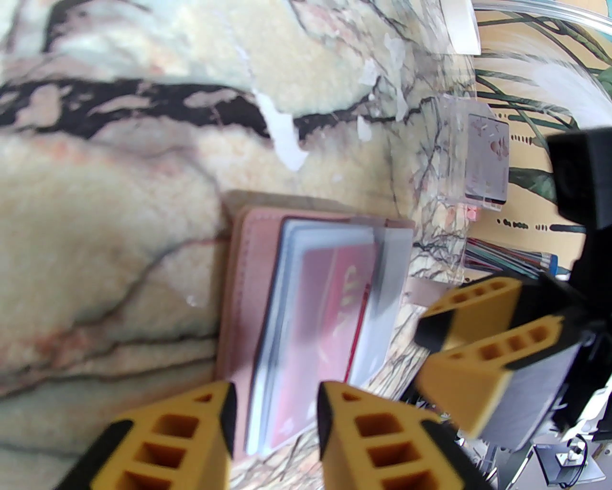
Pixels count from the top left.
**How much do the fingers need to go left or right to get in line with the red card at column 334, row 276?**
Looks like 0.027 m right.

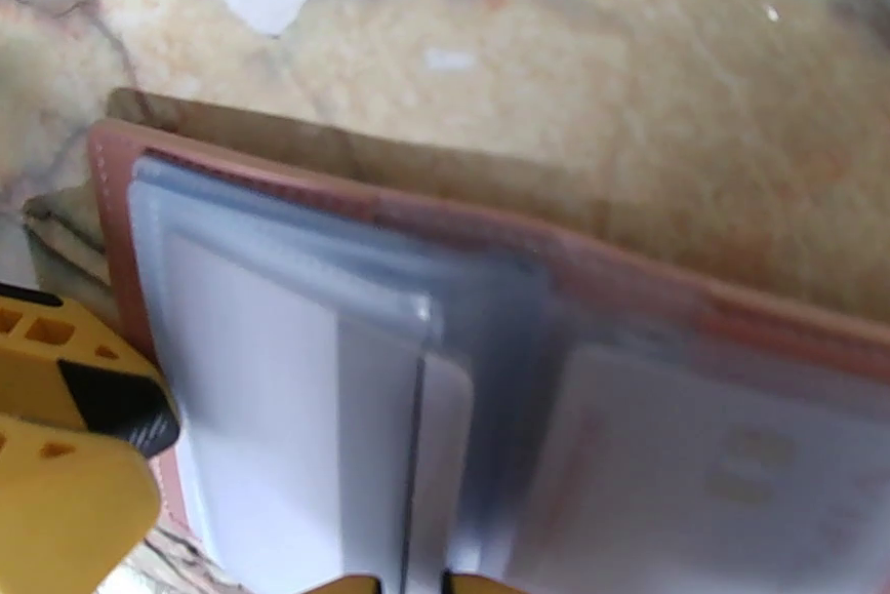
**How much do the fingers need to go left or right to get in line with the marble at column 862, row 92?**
Looks like 0.048 m right.

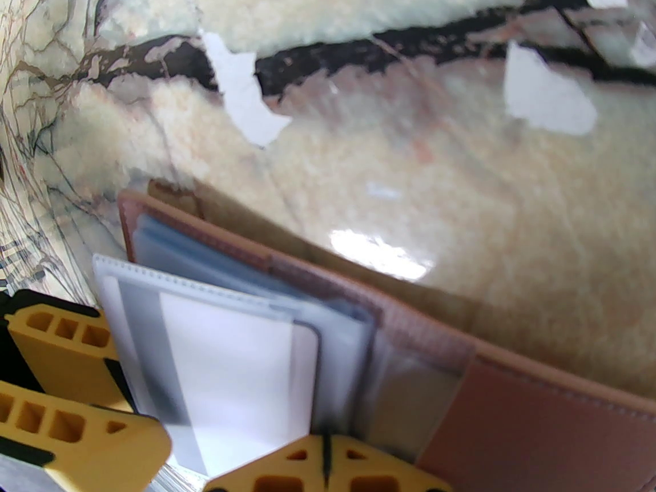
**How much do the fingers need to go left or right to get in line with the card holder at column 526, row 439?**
Looks like 0.034 m right.

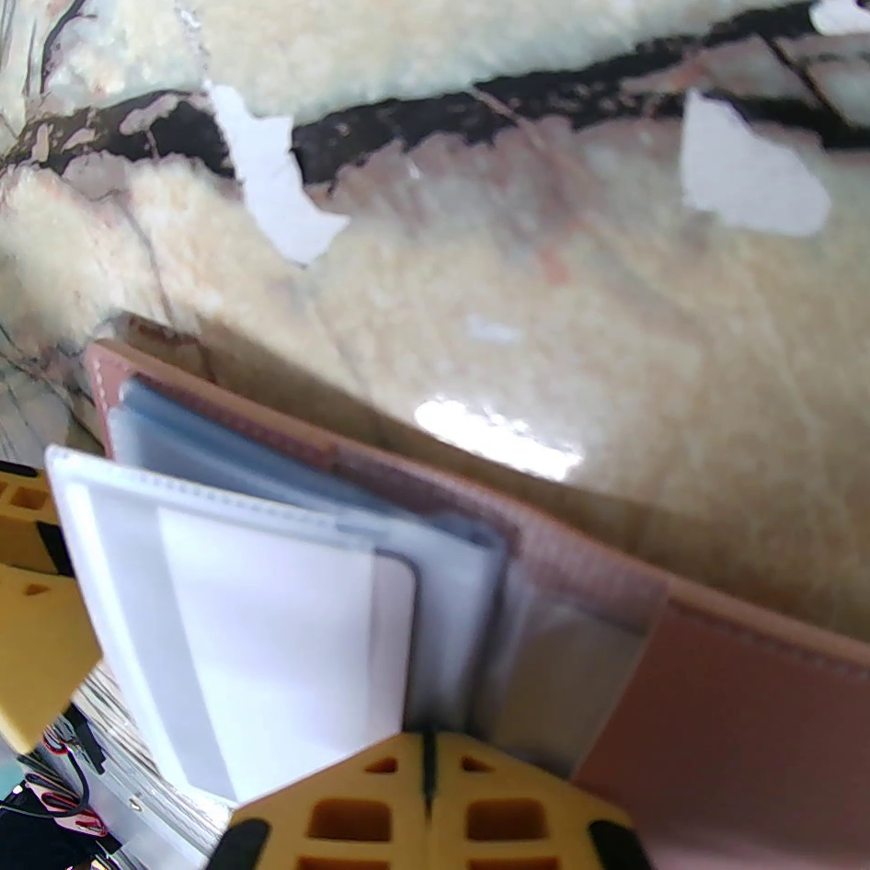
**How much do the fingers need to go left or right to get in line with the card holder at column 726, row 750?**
Looks like 0.032 m right.

